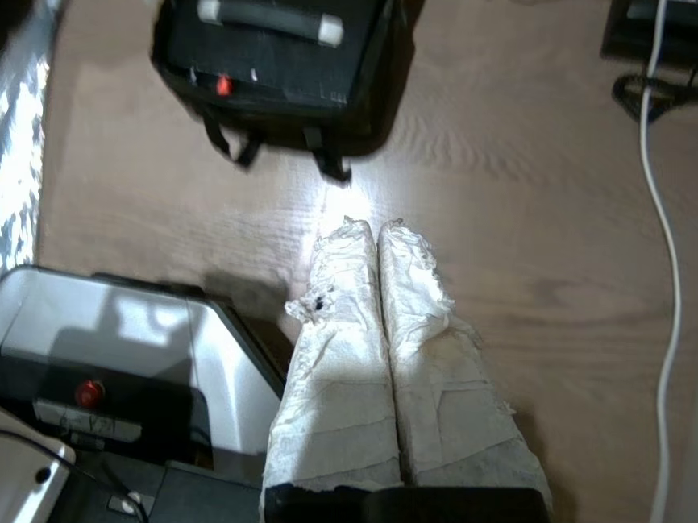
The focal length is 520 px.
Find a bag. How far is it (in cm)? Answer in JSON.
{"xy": [282, 52], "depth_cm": 68.0}
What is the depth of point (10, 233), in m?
0.856
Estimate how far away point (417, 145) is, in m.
0.807
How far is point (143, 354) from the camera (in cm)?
58.9
